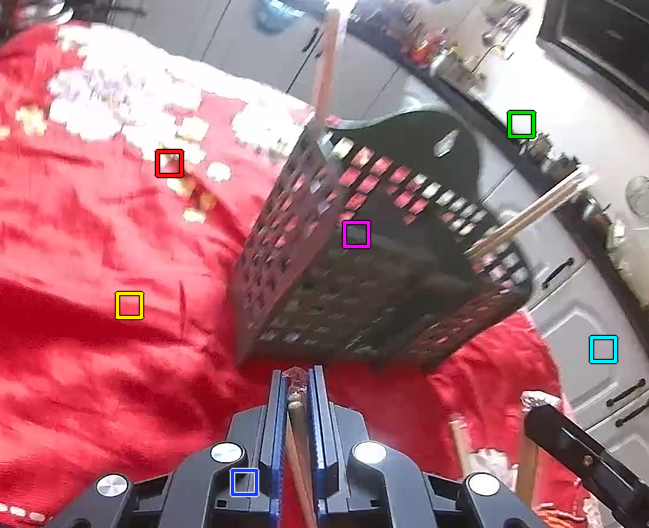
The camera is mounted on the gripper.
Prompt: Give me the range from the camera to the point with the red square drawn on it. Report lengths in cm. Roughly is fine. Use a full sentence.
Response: Relative to the camera, the point with the red square drawn on it sits at a depth of 28 centimetres.

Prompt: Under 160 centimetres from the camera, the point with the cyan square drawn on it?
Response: yes

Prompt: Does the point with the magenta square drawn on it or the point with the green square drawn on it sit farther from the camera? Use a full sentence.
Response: Depth comparison of the point with the magenta square drawn on it and the point with the green square drawn on it: the farther is the point with the green square drawn on it.

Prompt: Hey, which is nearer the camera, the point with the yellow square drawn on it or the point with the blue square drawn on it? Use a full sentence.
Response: Comparing the point with the yellow square drawn on it with the point with the blue square drawn on it, the nearer to the camera is the point with the blue square drawn on it.

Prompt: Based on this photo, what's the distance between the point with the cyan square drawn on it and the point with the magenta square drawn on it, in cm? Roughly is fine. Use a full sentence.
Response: distance from the point with the cyan square drawn on it to the point with the magenta square drawn on it is roughly 97 centimetres

